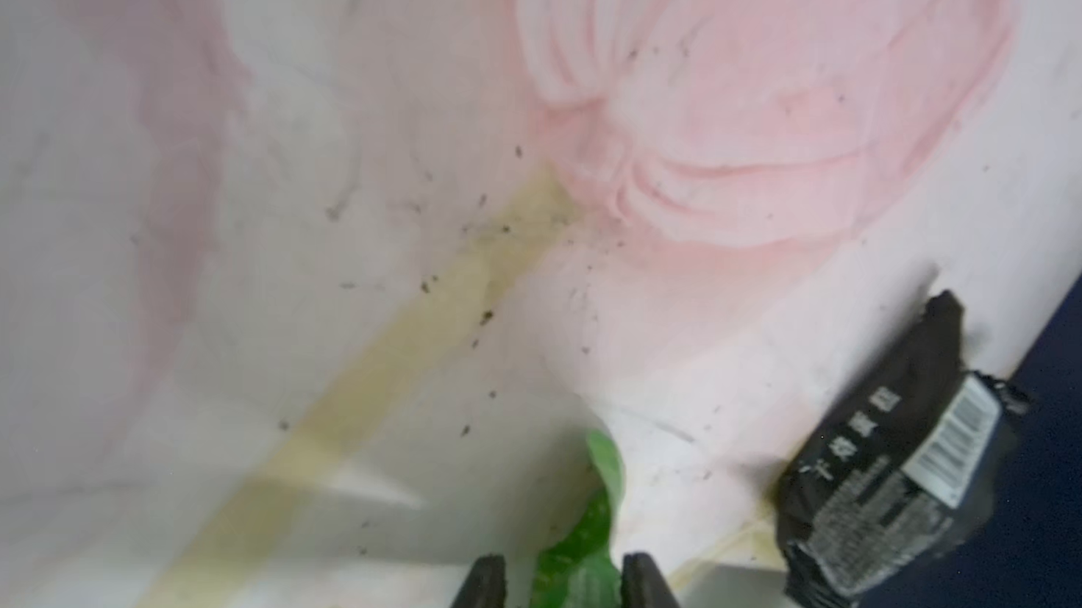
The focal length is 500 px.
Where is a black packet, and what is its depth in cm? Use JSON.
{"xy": [890, 476], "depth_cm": 12.1}
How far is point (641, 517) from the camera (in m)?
0.117
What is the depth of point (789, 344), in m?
0.115
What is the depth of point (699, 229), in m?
0.092
